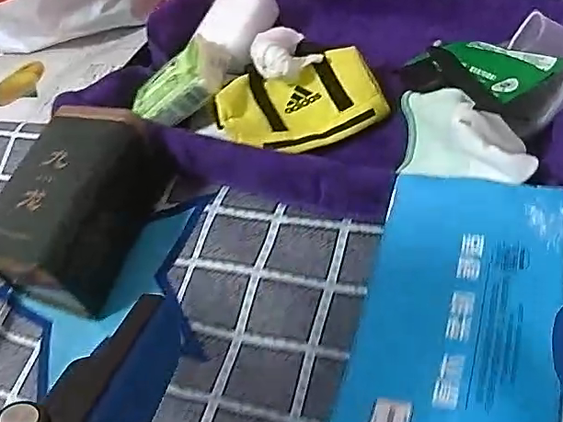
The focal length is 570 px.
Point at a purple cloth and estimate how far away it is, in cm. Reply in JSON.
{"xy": [393, 18], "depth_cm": 45.8}
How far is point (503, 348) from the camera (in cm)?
20.7
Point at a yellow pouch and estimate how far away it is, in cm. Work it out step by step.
Position in the image: (311, 110)
Endpoints: (222, 128), (378, 83)
Size in the image = √((378 − 222)² + (128 − 83)²) = 162 px
Real size ≈ 10.7 cm
Distance = focal length × real size ÷ size in the image = 570 × 10.7 ÷ 162 = 37.6 cm
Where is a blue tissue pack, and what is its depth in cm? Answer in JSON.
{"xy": [449, 404], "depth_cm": 19.5}
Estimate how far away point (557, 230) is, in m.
0.243
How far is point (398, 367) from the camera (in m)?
0.209
